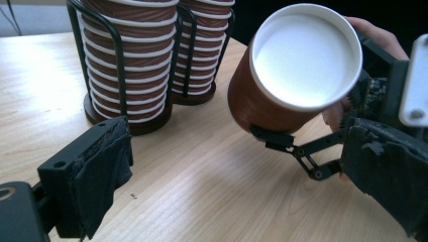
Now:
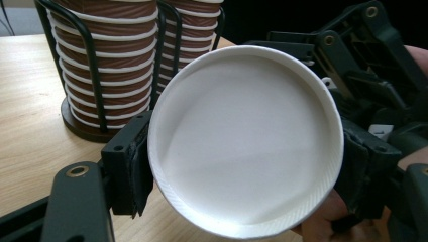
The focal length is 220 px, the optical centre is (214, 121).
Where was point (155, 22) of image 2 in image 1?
[174, 25]
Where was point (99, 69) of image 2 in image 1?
[125, 67]
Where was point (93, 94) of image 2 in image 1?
[118, 91]
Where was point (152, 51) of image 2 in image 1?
[170, 51]
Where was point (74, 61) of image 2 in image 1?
[101, 60]
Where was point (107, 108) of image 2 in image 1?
[129, 104]
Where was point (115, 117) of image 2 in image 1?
[135, 112]
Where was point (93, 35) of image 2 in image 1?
[122, 38]
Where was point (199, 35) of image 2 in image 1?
[211, 36]
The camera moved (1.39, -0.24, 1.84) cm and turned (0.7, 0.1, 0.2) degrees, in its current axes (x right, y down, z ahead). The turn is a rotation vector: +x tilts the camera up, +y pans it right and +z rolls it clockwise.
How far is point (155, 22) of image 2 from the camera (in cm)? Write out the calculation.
Match in image 1: (174, 25)
Lens distortion: small
With the camera's turn undone = (174, 25) rotated by (-0.7, -0.1, -0.2) degrees = (173, 28)
Shift in x = 173 - 155 = 18 px
Pixels from centre = 173 - 214 = -41 px
Depth = (focal length * move right - pixels from centre * move ahead) / shift = (220 * 1.39 - (-41) * 1.84) / 18 = (305.8 - (-75.44)) / 18 = 381.24 / 18 = 21.2 cm
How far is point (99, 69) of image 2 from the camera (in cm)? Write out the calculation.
Match in image 1: (125, 67)
Lens distortion: small
With the camera's turn undone = (125, 67) rotated by (-0.7, -0.1, -0.2) degrees = (125, 70)
Shift in x = 125 - 99 = 26 px
Pixels from centre = 125 - 214 = -89 px
Depth = (focal length * move right - pixels from centre * move ahead) / shift = (220 * 1.39 - (-89) * 1.84) / 26 = (305.8 - (-163.76)) / 26 = 469.56 / 26 = 18.1 cm
